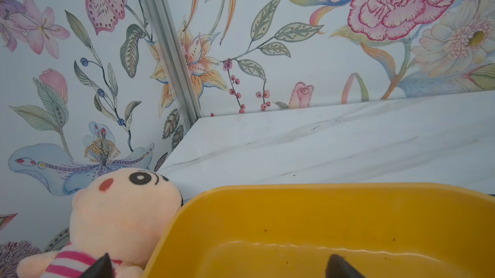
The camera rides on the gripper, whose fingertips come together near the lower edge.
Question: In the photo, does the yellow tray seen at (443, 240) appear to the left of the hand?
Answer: No.

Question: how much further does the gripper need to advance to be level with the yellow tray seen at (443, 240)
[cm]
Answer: 4.1 centimetres.

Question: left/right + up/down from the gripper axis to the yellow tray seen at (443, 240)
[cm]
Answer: 15.2 centimetres right / 3.1 centimetres down.

